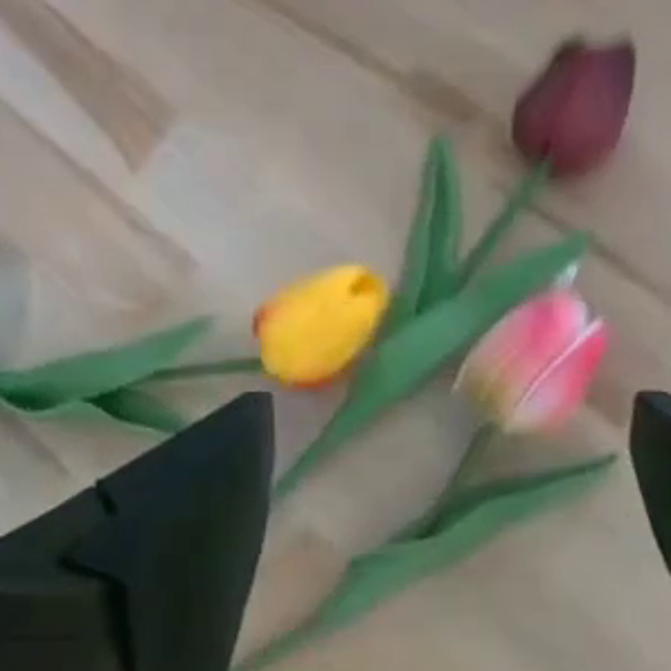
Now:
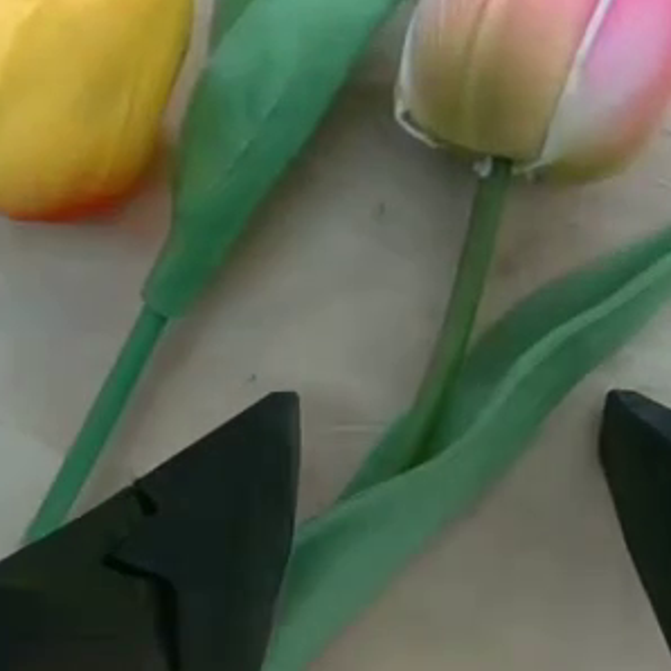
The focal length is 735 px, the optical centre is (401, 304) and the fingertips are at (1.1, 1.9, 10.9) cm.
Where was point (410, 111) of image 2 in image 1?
[458, 390]
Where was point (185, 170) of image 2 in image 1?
[358, 384]
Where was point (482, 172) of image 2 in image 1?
[480, 425]
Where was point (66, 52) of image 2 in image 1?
[329, 333]
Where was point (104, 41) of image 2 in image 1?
[345, 332]
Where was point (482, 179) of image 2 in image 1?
[479, 428]
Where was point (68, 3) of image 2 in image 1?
[336, 315]
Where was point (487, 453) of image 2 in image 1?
[454, 544]
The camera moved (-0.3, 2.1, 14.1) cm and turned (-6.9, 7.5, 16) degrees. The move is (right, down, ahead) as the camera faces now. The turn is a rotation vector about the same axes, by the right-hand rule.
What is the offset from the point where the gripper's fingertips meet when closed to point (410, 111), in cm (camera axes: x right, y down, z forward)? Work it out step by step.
In image 1: (458, 390)
Lens distortion: small
Corrected for the turn = (458, 390) rotated by (6.9, -7.5, -16) degrees = (372, 296)
Parallax in y = 296 − 111 = 185 px
Pixels from centre = 296 − 304 = -8 px
Depth = (focal length × move down − pixels from centre × move ahead) / parallax = (735 × 2.1 − (-8) × 14.1) / 185 = (1543.5 − (-112.8)) / 185 = 1656.3 / 185 = 9.0 cm
Right of the camera = (x − centre x) × depth / focal length = (410 − 401) × 9.0 / 735 = 0.1 cm
Down from the camera = (y − centre y) × depth / focal length = (111 − 304) × 9.0 / 735 = -2.4 cm
Offset = (right, down, depth) − fingertips = (0.1, -2.4, 9.0) − (1.1, 1.9, 10.9) = (-1.0, -4.3, -1.9) cm
If I closed now, would that point be between the fingertips? no
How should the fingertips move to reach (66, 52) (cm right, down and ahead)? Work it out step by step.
In image 1: (329, 333)
Lens distortion: small
Corrected for the turn = (329, 333) rotated by (6.9, -7.5, -16) degrees = (230, 278)
Parallax in y = 278 − 52 = 226 px
Pixels from centre = 278 − 304 = -26 px
Depth = (focal length × move down − pixels from centre × move ahead) / parallax = (735 × 2.1 − (-26) × 14.1) / 226 = (1543.5 − (-366.6)) / 226 = 1910.1 / 226 = 8.5 cm
Right of the camera = (x − centre x) × depth / focal length = (66 − 401) × 8.5 / 735 = -3.9 cm
Down from the camera = (y − centre y) × depth / focal length = (52 − 304) × 8.5 / 735 = -2.9 cm
Offset = (right, down, depth) − fingertips = (-3.9, -2.9, 8.5) − (1.1, 1.9, 10.9) = (-5.0, -4.8, -2.4) cm
If I closed now, would that point be between the fingertips? no
